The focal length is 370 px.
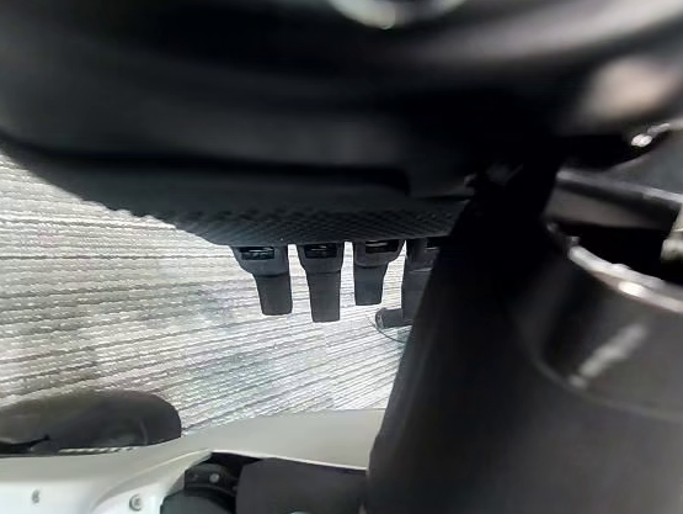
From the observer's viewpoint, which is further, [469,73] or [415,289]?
[415,289]

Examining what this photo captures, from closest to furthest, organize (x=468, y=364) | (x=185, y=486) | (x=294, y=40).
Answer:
(x=294, y=40) < (x=468, y=364) < (x=185, y=486)

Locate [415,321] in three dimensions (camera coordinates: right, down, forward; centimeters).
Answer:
(1.6, 1.4, 7.9)

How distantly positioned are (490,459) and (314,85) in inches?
2.46

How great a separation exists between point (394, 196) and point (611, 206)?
0.108 feet

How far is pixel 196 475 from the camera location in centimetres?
12.5

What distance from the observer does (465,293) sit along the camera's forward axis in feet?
0.209

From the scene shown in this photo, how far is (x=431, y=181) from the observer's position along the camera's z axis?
6.5cm

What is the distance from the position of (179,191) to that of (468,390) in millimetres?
61

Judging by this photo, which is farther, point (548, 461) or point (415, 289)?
point (415, 289)

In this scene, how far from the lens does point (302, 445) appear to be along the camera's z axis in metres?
0.141

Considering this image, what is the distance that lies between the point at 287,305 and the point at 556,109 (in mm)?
144

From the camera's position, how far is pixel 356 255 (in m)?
0.128

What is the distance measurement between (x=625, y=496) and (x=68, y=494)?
177 mm

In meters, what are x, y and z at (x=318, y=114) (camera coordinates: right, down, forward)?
(-0.003, -0.019, 0.051)

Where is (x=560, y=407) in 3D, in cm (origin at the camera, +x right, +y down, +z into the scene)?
(3.2, 2.2, 5.3)

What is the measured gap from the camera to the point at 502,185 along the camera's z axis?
0.061 m

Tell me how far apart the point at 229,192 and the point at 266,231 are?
0.063ft

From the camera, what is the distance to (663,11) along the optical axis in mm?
38

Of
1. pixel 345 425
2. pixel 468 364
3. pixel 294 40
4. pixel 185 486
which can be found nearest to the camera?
pixel 294 40

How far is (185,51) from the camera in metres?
0.043

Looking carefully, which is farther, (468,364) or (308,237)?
(308,237)

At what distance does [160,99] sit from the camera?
0.048 metres
